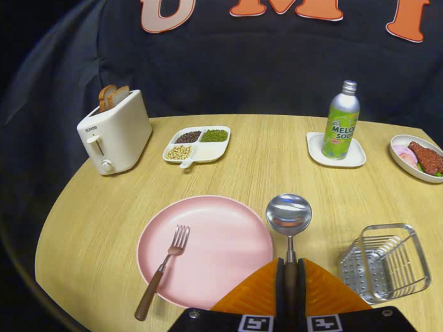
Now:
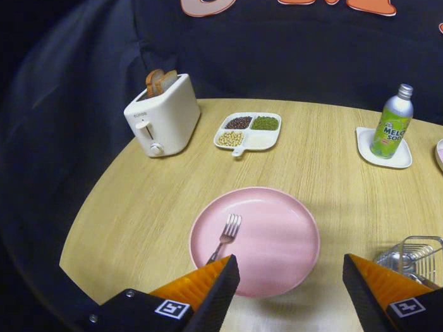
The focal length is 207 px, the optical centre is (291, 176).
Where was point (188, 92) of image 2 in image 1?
[139, 108]
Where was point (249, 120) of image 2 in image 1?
[199, 134]
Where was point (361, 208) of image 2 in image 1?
[316, 209]
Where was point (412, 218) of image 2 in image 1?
[375, 214]
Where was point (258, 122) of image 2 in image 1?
[207, 135]
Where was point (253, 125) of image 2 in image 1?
[202, 138]
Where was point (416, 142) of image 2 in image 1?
[369, 141]
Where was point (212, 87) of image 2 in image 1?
[165, 106]
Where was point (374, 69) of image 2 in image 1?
[321, 76]
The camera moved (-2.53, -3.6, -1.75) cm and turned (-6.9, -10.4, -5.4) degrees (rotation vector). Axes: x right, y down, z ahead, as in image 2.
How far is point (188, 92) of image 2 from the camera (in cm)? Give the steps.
Same point in image 1: (139, 108)
Lens distortion: too large to triangulate
Depth ≈ 44.5 cm
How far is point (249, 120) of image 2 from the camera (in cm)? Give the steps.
Same point in image 1: (199, 134)
Lens distortion: too large to triangulate
Depth ≈ 51.6 cm
